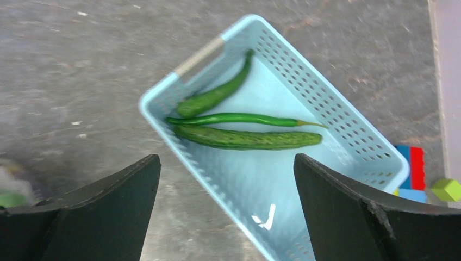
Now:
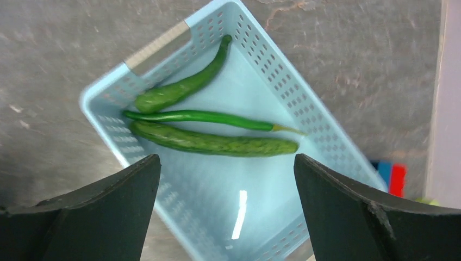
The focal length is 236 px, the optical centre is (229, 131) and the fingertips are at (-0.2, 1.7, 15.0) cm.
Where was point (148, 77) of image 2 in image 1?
[189, 86]
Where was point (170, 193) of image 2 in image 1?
[211, 186]
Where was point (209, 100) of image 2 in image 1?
[239, 103]
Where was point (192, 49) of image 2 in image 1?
[224, 61]
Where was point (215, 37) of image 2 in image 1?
[241, 51]
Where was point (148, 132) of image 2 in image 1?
[190, 132]
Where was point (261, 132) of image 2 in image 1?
[287, 128]
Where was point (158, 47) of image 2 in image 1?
[200, 58]
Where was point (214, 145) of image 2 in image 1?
[248, 139]
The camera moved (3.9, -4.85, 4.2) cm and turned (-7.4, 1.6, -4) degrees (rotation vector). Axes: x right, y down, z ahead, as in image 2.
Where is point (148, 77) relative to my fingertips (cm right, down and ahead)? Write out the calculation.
Same point in image 1: (189, 86)
Lens distortion: small
With the camera's turn undone = (189, 86) rotated by (7.4, -1.6, 4) degrees = (185, 50)
Disparity in x = 185 - 148 = 37 px
Pixels from centre = 185 - 229 = -44 px
Depth = (focal length * move right - pixels from centre * move ahead) / disparity = (236 * 3.9 - (-44) * 4.2) / 37 = (920.4 - (-184.8)) / 37 = 1105.2 / 37 = 29.9 cm
Right of the camera = (x - centre x) * depth / focal length = (148 - 229) * 29.9 / 236 = -10.3 cm
Down from the camera = (y - centre y) * depth / focal length = (77 - 131) * 29.9 / 236 = -6.8 cm
From the fingertips = (right, down, depth) - fingertips = (-10.3, -6.8, 29.9) - (-0.2, 1.7, 15.0) = (-10.1, -8.5, 14.9) cm
If I closed now, would that point be between the fingertips? no
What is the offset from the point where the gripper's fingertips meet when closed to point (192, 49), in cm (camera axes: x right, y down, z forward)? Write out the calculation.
Same point in image 1: (224, 61)
Lens distortion: small
With the camera's turn undone = (224, 61) rotated by (7.4, -1.6, 4) degrees = (223, 26)
Disparity in x = 223 - 192 = 31 px
Pixels from centre = 223 - 229 = -6 px
Depth = (focal length * move right - pixels from centre * move ahead) / disparity = (236 * 3.9 - (-6) * 4.2) / 31 = (920.4 - (-25.2)) / 31 = 945.6 / 31 = 30.5 cm
Right of the camera = (x - centre x) * depth / focal length = (192 - 229) * 30.5 / 236 = -4.8 cm
Down from the camera = (y - centre y) * depth / focal length = (49 - 131) * 30.5 / 236 = -10.6 cm
From the fingertips = (right, down, depth) - fingertips = (-4.8, -10.6, 30.5) - (-0.2, 1.7, 15.0) = (-4.6, -12.3, 15.5) cm
If I closed now, would that point be between the fingertips? no
